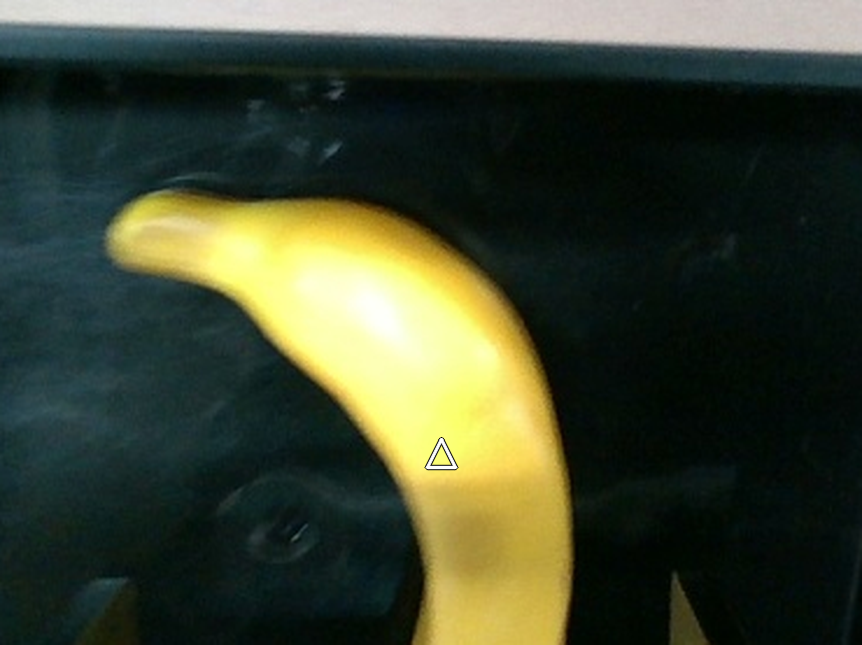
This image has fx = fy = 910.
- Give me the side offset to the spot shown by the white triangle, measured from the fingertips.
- 0.5 cm to the right
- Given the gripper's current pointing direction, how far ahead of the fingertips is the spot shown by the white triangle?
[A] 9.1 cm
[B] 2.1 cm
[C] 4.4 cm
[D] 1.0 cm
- B
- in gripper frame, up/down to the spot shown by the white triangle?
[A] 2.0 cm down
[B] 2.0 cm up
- B
